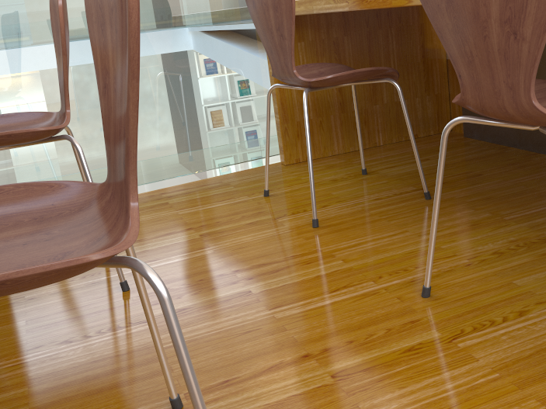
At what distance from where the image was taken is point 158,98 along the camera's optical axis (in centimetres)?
245

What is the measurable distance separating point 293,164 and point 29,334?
1.38m

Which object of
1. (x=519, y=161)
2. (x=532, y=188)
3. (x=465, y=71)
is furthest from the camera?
(x=519, y=161)

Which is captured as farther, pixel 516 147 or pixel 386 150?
pixel 386 150

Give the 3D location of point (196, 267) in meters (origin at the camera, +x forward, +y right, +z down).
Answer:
(1.71, -0.18, 0.15)

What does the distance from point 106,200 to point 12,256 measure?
5.2 inches

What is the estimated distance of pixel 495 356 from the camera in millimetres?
1111

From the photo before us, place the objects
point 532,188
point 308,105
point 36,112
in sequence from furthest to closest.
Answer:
point 308,105 → point 532,188 → point 36,112

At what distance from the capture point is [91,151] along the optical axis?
239 cm

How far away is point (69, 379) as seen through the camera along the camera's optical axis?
125 cm

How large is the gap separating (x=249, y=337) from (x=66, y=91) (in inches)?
28.1

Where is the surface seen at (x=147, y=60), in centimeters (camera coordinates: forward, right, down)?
(241, -43, -50)

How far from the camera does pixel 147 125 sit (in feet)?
8.06

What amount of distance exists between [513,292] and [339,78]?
78cm

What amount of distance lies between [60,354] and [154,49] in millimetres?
1340

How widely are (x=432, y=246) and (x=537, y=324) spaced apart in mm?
237

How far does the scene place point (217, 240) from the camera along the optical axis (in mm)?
1888

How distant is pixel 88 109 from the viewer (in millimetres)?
2362

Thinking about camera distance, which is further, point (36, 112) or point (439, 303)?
point (36, 112)

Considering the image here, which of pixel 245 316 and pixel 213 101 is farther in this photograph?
pixel 213 101

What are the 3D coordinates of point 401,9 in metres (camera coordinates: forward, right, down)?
(2.66, 0.51, -0.77)

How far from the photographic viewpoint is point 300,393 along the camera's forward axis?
3.60 feet

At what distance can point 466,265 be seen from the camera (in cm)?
149
